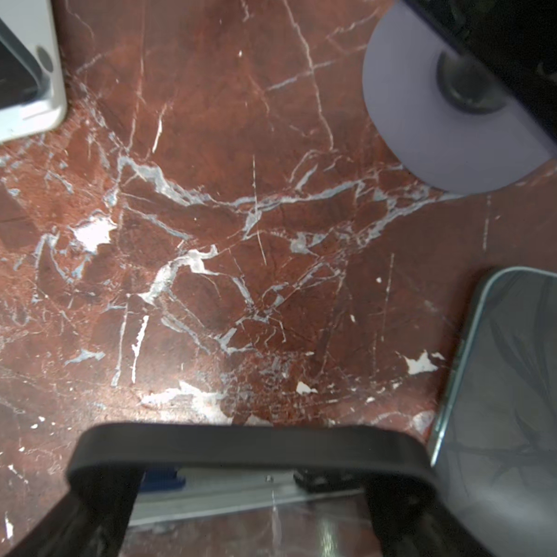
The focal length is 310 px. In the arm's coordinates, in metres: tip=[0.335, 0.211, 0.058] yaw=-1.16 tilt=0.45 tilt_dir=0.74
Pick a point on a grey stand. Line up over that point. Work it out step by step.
Grey stand: at (465, 138)
Spot straight below the gripper: (264, 396)
Error right in the picture ≈ 0.078 m
Error up in the picture ≈ 0.102 m
Picture right, in the arm's axes = (cos(yaw), sin(yaw)) = (cos(-1.16), sin(-1.16)) = (0.399, -0.917)
Picture up, in the arm's axes = (-sin(yaw), cos(yaw)) = (0.917, 0.399)
Move = error right · picture right + error up · picture up = 0.078 · (0.399, -0.917) + 0.102 · (0.917, 0.399) = (0.125, -0.031) m
New position = tip + move = (0.335, 0.211) + (0.125, -0.031) = (0.460, 0.180) m
Length of the move = √(0.125² + (-0.031)²) = 0.129 m
Lined up before moving (within 0.02 m)? 0.129 ≥ 0.02, so no
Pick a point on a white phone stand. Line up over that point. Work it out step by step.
White phone stand: at (19, 120)
Spot straight below the gripper: (264, 396)
Error right in the picture ≈ -0.110 m
Error up in the picture ≈ 0.116 m
Picture right, in the arm's axes = (cos(yaw), sin(yaw)) = (cos(-1.16), sin(-1.16)) = (0.399, -0.917)
Picture up, in the arm's axes = (-sin(yaw), cos(yaw)) = (0.917, 0.399)
Move = error right · picture right + error up · picture up = -0.110 · (0.399, -0.917) + 0.116 · (0.917, 0.399) = (0.062, 0.147) m
New position = tip + move = (0.335, 0.211) + (0.062, 0.147) = (0.397, 0.358) m
Length of the move = √(0.062² + 0.147²) = 0.160 m
Lined up before moving (within 0.02 m)? 0.160 ≥ 0.02, so no
